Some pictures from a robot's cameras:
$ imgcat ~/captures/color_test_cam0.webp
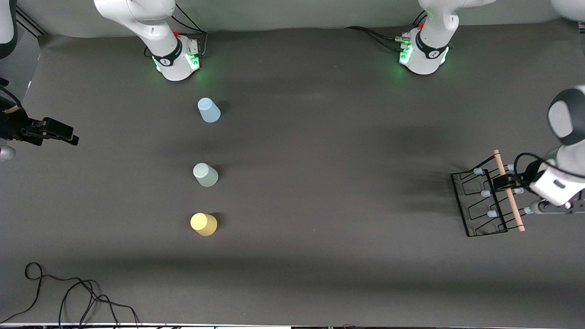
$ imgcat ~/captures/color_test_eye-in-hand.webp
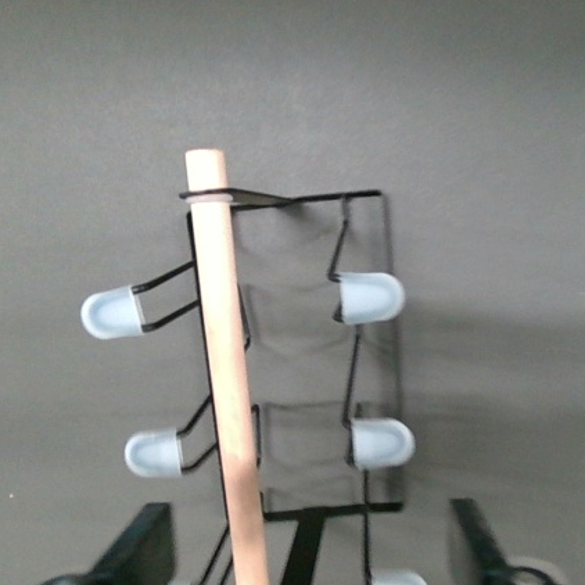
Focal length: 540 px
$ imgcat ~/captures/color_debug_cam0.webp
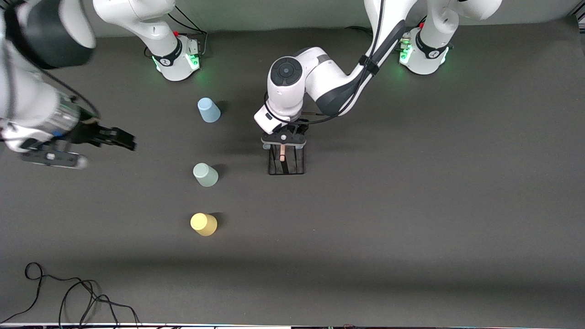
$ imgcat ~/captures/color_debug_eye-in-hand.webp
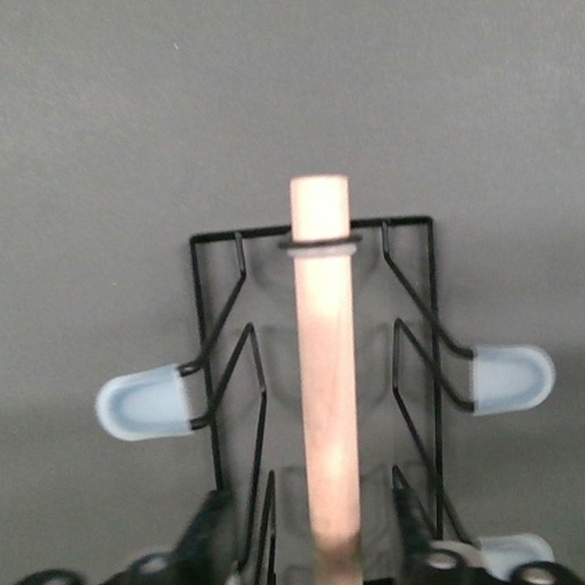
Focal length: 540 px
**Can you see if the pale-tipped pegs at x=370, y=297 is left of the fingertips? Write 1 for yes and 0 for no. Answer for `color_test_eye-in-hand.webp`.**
0

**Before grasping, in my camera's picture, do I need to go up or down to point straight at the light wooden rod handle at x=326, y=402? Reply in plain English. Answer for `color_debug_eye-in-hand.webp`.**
In image space, the end effector points at the light wooden rod handle at x=326, y=402 after moving up.

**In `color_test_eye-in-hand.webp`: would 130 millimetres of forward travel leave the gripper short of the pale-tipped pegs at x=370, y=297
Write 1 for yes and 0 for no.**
0

